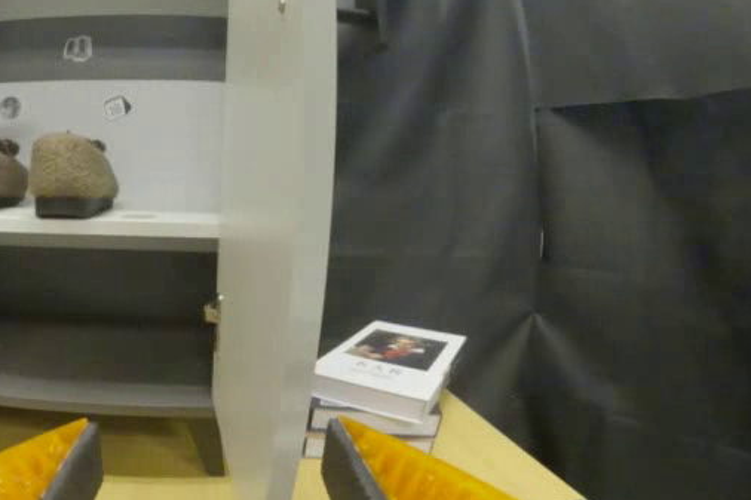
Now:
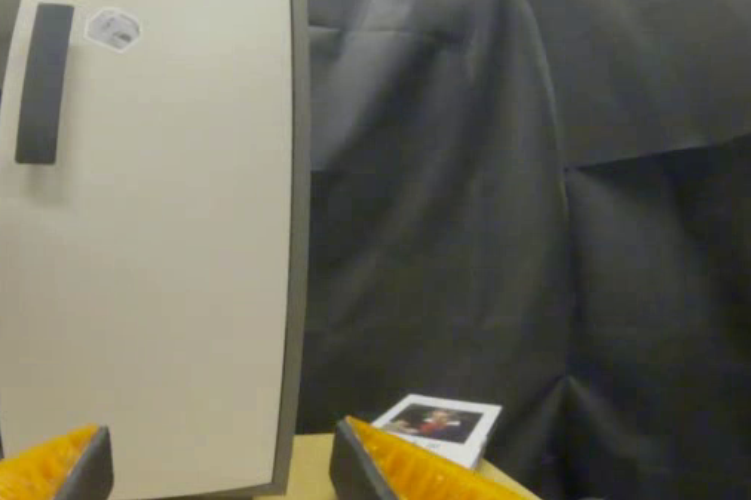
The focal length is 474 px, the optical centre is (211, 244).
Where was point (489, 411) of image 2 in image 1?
[453, 341]
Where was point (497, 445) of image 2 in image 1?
[462, 378]
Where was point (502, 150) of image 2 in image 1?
[473, 87]
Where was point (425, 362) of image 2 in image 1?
[391, 289]
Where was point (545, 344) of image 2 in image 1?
[513, 281]
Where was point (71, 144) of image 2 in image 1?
moved
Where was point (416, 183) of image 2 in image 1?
[384, 115]
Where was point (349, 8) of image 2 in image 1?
out of view
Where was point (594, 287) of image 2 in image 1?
[563, 227]
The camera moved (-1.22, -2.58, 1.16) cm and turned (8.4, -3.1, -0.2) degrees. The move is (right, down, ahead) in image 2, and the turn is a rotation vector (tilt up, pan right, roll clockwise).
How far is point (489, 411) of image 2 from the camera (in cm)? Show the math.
In image 1: (453, 341)
Lens distortion: too large to triangulate
Depth by eye ≈ 62.9 cm
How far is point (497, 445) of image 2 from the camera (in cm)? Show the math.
In image 1: (462, 378)
Lens distortion: too large to triangulate
Depth by eye ≈ 90.4 cm
